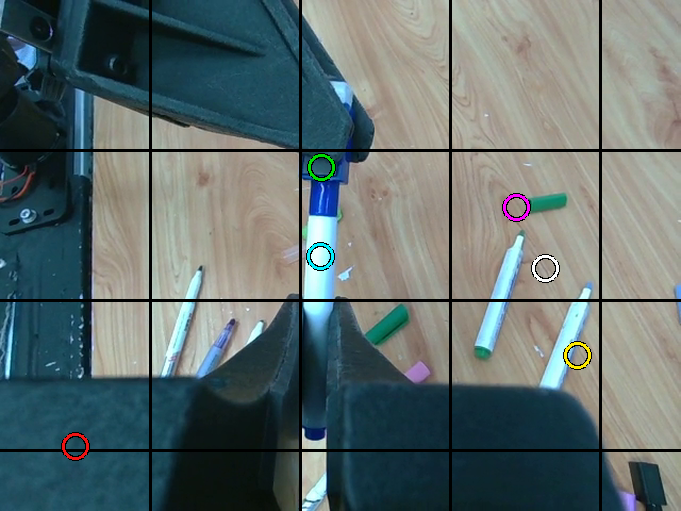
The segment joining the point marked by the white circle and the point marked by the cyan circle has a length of 27.3 cm.
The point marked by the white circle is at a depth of 33.2 cm.
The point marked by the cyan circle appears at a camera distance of 12.0 cm.
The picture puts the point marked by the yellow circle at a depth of 30.4 cm.
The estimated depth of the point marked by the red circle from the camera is 3.1 cm.
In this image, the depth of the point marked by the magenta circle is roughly 35.5 cm.
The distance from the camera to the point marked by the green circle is 11.9 cm.
